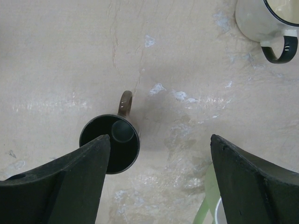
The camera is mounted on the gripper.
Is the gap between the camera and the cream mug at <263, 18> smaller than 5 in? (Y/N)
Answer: N
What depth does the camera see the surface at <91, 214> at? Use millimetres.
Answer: approx. 110 mm
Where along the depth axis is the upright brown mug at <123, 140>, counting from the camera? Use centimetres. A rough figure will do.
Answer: approx. 30 cm
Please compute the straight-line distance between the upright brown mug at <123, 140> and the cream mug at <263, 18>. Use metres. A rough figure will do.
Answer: approx. 0.24 m
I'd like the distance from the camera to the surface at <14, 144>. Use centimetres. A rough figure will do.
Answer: approx. 32 cm
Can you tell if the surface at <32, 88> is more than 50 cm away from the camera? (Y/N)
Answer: N
